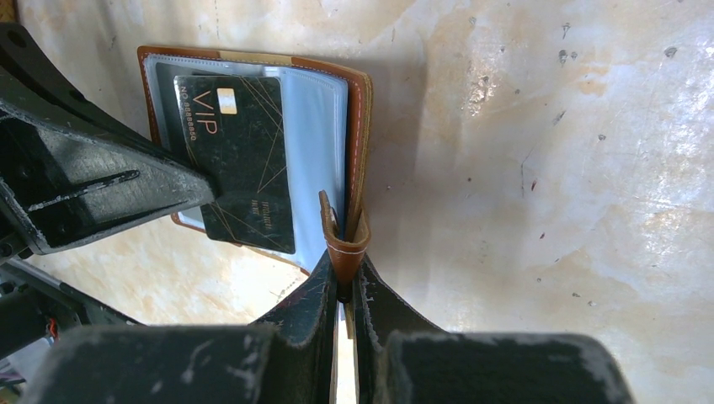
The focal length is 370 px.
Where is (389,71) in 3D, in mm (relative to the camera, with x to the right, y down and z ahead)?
(12, -49, 133)

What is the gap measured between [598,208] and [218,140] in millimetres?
157

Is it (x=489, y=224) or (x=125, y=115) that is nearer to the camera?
(x=489, y=224)

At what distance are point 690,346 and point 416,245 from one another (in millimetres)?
96

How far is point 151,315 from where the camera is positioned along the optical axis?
31.1cm

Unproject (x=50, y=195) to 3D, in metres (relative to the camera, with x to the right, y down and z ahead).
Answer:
(-0.144, -0.004, 0.169)

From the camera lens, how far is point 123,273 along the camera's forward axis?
1.014ft

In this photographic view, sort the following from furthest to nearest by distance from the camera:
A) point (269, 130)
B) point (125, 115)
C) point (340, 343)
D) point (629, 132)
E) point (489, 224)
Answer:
1. point (125, 115)
2. point (340, 343)
3. point (269, 130)
4. point (489, 224)
5. point (629, 132)

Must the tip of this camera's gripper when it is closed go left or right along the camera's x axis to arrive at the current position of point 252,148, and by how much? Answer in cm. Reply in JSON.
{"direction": "left", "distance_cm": 4.4}

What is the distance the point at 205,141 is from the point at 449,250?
0.407ft

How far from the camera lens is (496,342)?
0.03m

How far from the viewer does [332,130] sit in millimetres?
133

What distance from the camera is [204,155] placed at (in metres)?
0.18

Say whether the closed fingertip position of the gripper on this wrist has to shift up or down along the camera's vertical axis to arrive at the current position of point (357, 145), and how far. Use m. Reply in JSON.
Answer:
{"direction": "up", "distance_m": 0.042}

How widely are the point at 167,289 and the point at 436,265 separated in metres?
0.23

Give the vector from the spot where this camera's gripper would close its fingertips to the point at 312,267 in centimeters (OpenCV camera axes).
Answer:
(-1.8, 1.0, 2.8)

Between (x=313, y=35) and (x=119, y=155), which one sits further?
(x=119, y=155)

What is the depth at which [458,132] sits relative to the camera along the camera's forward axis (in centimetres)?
12.9

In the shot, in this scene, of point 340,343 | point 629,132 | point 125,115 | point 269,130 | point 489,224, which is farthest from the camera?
point 125,115

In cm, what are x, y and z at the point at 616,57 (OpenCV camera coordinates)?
(7.2, -4.1, 10.0)

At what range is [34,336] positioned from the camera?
404mm

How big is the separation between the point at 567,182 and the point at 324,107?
8.6 centimetres

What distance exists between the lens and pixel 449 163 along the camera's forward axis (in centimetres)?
13.5

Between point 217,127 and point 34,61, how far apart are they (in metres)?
0.09

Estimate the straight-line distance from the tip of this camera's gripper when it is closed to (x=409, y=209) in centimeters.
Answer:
3.1

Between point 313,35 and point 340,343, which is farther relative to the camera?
point 340,343

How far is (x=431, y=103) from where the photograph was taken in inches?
5.11
